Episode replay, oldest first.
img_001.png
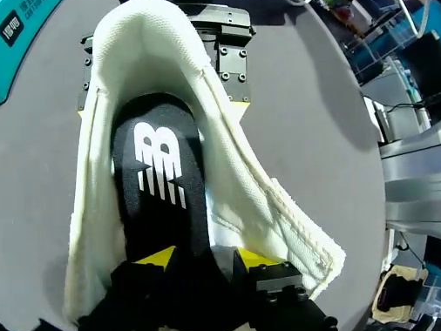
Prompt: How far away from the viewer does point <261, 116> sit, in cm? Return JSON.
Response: {"result_cm": 19.1}

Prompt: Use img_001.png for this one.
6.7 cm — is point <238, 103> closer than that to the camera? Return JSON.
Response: {"result": false}

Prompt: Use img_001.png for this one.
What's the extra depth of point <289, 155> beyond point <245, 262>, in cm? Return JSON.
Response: {"result_cm": 10.8}

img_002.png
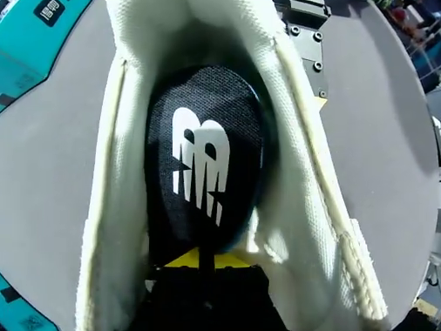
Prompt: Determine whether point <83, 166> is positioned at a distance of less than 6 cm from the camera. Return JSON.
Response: {"result": false}

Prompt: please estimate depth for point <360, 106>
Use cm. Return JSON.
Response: {"result_cm": 14.1}

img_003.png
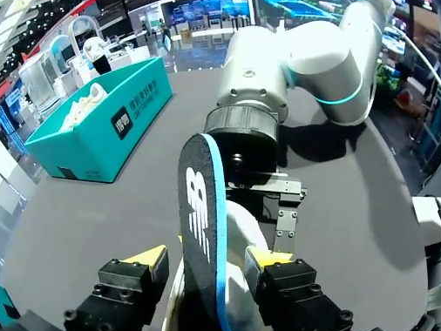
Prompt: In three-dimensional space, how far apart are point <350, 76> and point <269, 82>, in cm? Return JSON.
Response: {"result_cm": 11.5}

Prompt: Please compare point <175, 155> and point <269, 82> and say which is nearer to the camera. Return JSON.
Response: {"result": "point <269, 82>"}

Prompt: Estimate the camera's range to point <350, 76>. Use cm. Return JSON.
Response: {"result_cm": 17.6}

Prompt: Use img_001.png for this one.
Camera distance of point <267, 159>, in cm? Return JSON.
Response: {"result_cm": 18.4}

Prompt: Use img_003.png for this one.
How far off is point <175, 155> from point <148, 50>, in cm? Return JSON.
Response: {"result_cm": 547.0}

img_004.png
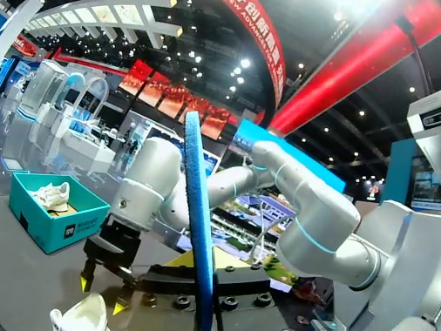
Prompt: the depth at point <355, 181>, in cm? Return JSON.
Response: {"result_cm": 641.2}

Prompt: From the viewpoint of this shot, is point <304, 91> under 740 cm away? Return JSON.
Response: {"result": true}

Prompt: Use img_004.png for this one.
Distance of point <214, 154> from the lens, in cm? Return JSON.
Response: {"result_cm": 630.1}

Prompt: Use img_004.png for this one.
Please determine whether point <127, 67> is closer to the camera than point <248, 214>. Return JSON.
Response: {"result": false}

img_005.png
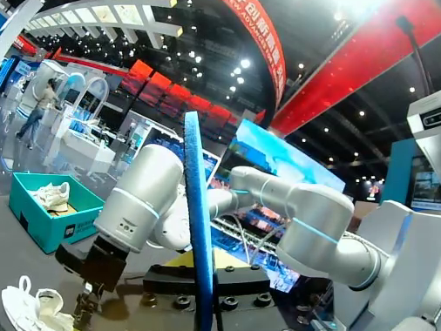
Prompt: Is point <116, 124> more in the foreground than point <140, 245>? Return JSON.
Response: {"result": false}

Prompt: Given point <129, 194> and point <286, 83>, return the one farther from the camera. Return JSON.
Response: {"result": "point <286, 83>"}

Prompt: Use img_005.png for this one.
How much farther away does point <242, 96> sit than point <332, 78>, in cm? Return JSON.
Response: {"result_cm": 297.1}

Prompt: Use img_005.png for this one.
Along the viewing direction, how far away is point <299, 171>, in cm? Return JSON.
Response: {"result_cm": 233.9}

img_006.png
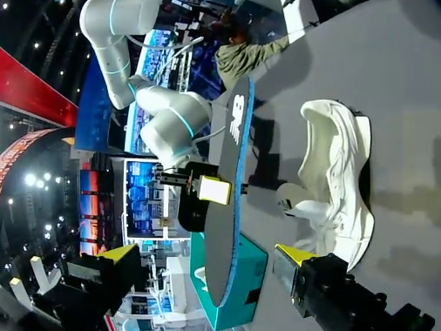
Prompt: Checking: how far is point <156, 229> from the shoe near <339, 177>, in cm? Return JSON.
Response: {"result_cm": 588.8}

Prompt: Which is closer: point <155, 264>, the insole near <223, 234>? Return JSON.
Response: {"result": "insole near <223, 234>"}

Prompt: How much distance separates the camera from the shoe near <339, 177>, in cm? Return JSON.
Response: {"result_cm": 19.9}

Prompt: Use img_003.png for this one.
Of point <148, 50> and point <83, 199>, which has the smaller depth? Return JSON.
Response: {"result": "point <83, 199>"}

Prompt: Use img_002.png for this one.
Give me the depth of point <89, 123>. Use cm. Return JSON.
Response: {"result_cm": 14.7}

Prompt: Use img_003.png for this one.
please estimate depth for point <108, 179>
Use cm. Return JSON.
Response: {"result_cm": 31.7}

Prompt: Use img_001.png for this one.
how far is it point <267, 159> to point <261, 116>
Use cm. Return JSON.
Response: {"result_cm": 4.6}

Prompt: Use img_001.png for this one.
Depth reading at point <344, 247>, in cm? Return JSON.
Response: {"result_cm": 19.4}

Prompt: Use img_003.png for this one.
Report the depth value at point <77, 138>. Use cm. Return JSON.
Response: {"result_cm": 23.7}

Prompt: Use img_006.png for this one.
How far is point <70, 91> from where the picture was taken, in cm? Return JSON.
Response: {"result_cm": 401.7}

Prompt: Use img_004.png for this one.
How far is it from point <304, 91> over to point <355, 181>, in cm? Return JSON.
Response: {"result_cm": 497.9}

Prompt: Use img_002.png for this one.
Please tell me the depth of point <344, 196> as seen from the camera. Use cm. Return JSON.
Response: {"result_cm": 13.2}

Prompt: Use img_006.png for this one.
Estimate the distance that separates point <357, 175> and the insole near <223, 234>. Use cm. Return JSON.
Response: {"result_cm": 24.8}

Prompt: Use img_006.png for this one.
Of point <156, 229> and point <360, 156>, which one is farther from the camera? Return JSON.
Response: {"result": "point <156, 229>"}

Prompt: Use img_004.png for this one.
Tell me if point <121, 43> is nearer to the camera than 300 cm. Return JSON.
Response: {"result": false}

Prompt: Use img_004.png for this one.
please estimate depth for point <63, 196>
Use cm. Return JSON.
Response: {"result_cm": 56.3}

